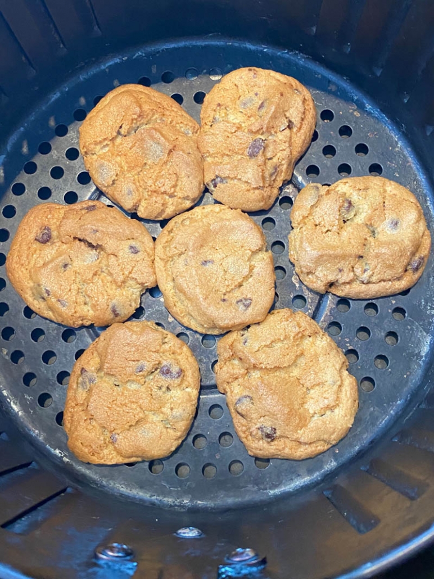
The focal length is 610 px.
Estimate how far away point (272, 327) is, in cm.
26.6
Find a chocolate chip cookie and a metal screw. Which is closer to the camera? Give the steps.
Chocolate chip cookie: pixel (81, 263), depth ≈ 26.9 cm
Metal screw: pixel (114, 552), depth ≈ 23.0 cm
Compare the depths: 23.0 < 26.9
Answer: metal screw
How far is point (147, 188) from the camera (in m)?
0.272
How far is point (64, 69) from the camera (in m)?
0.294
